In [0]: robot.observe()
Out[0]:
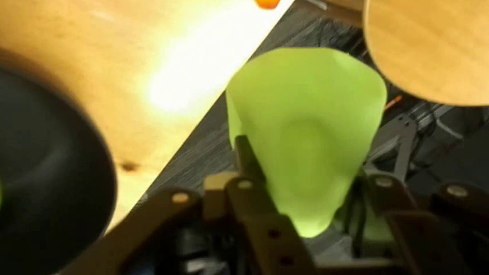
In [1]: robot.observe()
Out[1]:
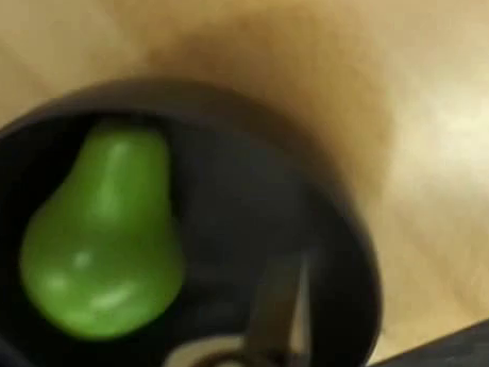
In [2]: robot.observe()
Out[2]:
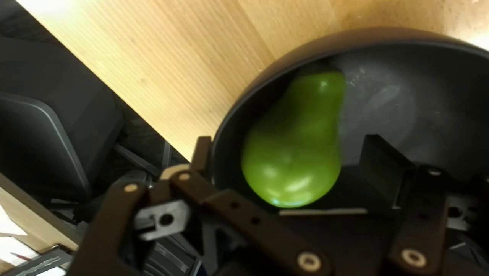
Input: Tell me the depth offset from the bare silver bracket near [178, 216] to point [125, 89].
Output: 11.2 centimeters
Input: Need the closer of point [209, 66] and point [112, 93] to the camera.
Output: point [209, 66]
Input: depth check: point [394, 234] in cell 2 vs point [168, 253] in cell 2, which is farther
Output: point [168, 253] in cell 2
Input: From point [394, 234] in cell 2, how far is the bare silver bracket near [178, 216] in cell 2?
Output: 7.3 centimeters
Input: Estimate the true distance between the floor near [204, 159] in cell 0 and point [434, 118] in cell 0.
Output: 81.9 centimeters
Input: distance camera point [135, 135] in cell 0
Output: 31.6 centimeters
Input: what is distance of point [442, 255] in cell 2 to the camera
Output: 7.0 centimeters
